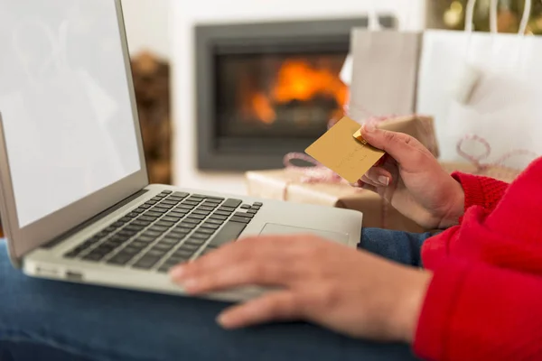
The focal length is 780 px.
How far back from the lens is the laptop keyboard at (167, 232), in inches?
The laptop keyboard at (167, 232) lies at roughly 31.0 inches from the camera.

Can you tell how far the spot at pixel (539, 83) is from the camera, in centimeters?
In this image, the depth of the spot at pixel (539, 83) is roughly 129.9 centimeters.

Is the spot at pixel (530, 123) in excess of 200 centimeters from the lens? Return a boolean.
false

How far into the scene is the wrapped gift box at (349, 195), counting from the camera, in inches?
The camera sees the wrapped gift box at (349, 195) at a depth of 45.7 inches.

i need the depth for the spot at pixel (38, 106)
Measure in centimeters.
The distance from the camera to the spot at pixel (38, 106) is 78.5 centimeters.

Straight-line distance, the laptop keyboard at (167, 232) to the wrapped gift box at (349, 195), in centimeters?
The laptop keyboard at (167, 232) and the wrapped gift box at (349, 195) are 43.6 centimeters apart.

